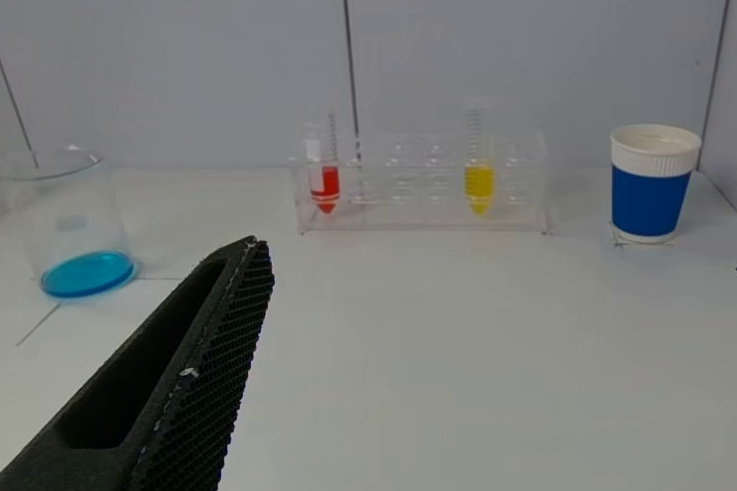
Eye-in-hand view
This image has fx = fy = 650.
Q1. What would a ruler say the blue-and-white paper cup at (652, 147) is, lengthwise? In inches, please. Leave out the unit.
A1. 4

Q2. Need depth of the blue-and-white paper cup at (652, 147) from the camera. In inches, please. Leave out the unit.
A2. 23

